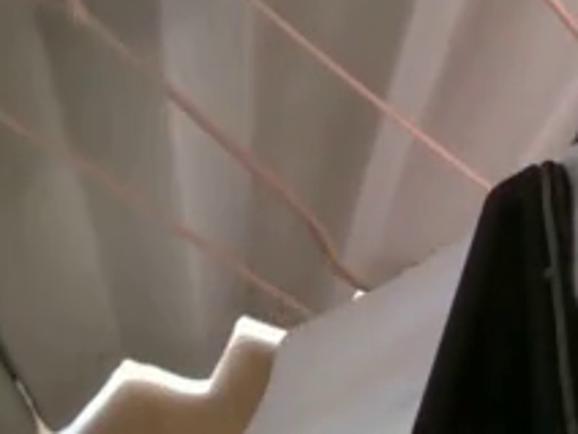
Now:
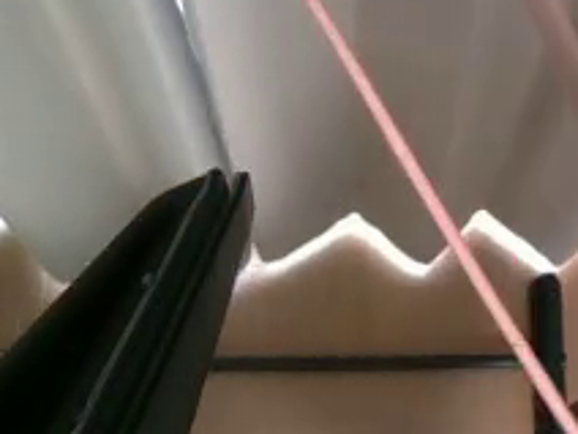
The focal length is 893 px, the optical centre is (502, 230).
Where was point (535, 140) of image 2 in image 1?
[267, 244]
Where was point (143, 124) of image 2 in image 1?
out of view
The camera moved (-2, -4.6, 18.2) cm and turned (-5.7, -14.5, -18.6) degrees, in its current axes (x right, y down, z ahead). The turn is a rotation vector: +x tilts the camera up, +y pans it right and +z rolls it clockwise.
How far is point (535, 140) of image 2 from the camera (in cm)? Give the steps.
In image 1: (267, 244)
Lens distortion: small
Without the rotation = (267, 244) rotated by (5.7, 14.5, 18.6) degrees = (516, 119)
Disparity in y = 119 - 140 = -21 px
Pixels from centre = 119 - 230 = -111 px
Depth = (focal length * move down - pixels from centre * move ahead) / disparity = (893 * (-4.6) - (-111) * 18.2) / (-21) = (-4107.8 - (-2020.2)) / (-21) = -2087.6 / (-21) = 99.4 cm
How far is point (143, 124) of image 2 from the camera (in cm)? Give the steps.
In image 1: out of view, so can't triangulate
Estimated depth: about 83.4 cm
